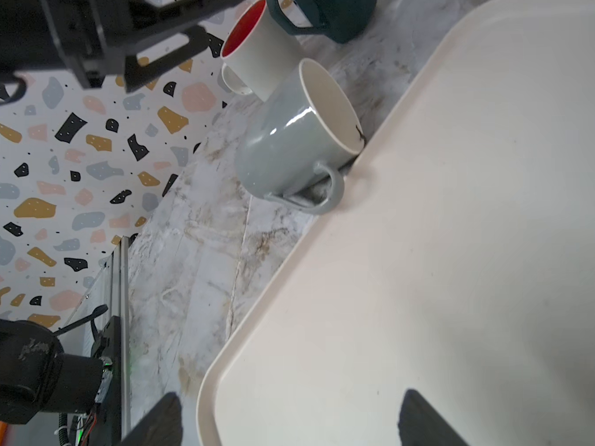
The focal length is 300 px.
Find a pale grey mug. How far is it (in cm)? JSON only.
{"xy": [304, 137], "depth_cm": 22.3}
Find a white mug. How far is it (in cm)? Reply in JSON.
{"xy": [260, 53], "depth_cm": 34.7}
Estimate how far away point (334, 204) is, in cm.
23.7
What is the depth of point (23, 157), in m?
0.508
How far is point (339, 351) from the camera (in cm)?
19.7
